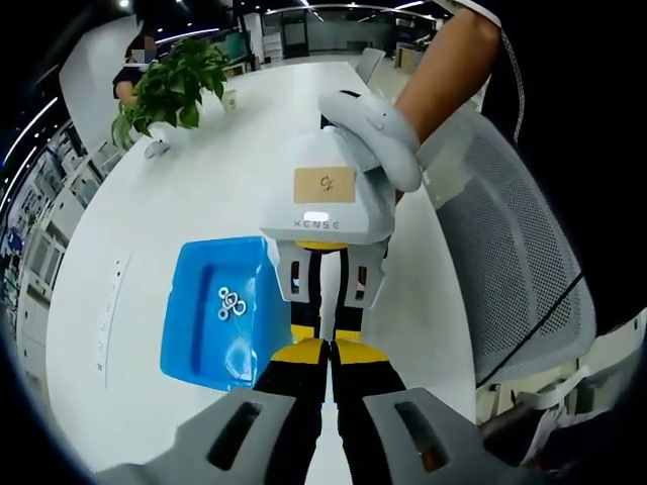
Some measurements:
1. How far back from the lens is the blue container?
Approx. 0.207 meters
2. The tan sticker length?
Approx. 0.025 meters
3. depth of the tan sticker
Approx. 0.085 meters
